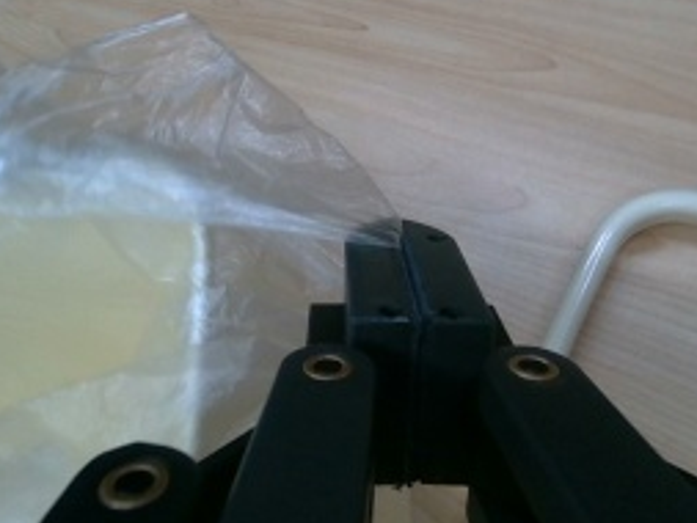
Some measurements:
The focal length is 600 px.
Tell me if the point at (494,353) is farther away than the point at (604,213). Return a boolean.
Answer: false
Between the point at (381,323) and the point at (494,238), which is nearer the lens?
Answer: the point at (381,323)
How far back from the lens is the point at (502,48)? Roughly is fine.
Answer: 11 inches
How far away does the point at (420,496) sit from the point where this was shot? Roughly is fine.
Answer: 8 inches
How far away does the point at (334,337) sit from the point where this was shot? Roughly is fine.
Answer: 4 inches
